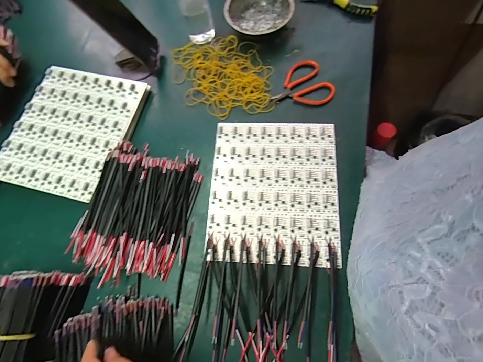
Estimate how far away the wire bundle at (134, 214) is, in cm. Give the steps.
Endpoints: (161, 157), (100, 287)
True size: about 22.8 cm
Apparent size = sqrt((161 - 100)^2 + (287 - 157)^2) = 144 px
Focal length: about 230 px
Distance from the camera = focal length * true size / apparent size = 230 * 22.8 / 144 = 36.4 cm
